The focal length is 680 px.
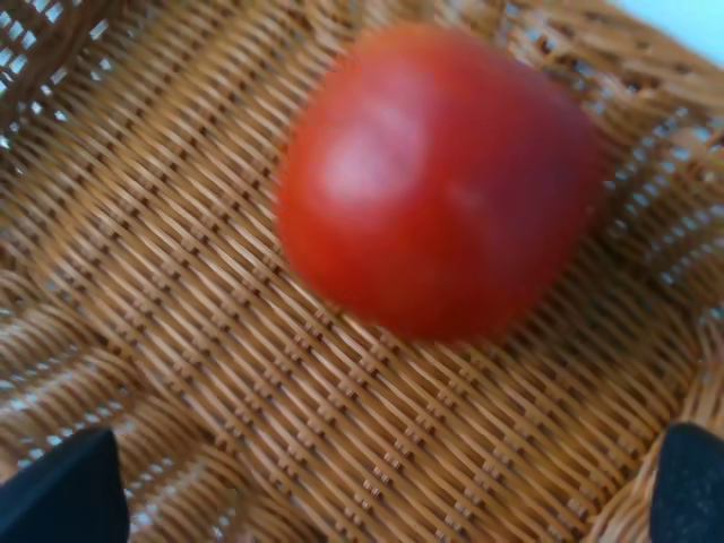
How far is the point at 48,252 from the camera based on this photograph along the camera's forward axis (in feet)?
0.788

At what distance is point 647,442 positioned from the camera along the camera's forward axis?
0.203 m

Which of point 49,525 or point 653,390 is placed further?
point 653,390

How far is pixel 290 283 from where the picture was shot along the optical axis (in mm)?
227

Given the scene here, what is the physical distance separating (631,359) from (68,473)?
0.165 m

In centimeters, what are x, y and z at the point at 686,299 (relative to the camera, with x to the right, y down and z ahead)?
(9.8, 0.7, 20.6)

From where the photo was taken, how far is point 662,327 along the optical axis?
0.209 meters

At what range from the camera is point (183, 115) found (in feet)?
0.800

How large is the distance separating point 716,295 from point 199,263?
0.528ft

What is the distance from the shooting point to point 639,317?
8.30 inches

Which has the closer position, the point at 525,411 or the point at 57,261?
the point at 525,411

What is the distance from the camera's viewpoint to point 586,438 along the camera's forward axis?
8.09 inches

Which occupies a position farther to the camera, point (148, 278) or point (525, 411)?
point (148, 278)

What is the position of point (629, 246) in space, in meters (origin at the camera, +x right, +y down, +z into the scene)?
(0.082, -0.009, 0.209)

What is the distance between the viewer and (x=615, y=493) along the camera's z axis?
199 mm

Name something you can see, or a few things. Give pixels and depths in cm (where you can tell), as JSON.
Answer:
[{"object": "basket weave", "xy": [170, 284], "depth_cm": 23.2}, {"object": "apple", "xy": [434, 182]}]
